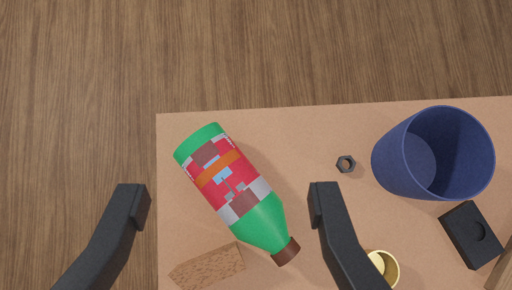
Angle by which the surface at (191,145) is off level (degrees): 16
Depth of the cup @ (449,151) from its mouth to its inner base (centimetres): 7.6
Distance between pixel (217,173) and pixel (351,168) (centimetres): 16.1
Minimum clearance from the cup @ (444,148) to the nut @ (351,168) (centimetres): 2.0
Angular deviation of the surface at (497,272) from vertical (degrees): 0
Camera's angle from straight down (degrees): 12
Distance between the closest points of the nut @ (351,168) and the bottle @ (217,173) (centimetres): 8.4
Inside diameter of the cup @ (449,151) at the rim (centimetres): 9.0
